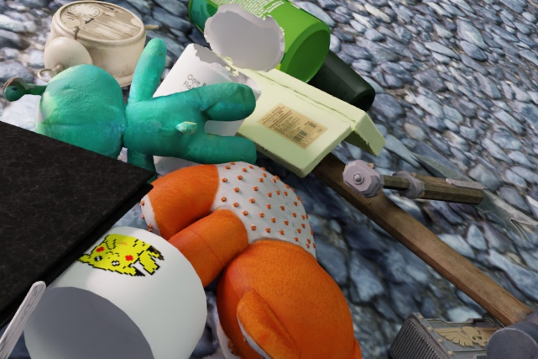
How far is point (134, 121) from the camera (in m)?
0.538
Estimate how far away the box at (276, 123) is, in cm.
71.4
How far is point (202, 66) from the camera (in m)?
0.603
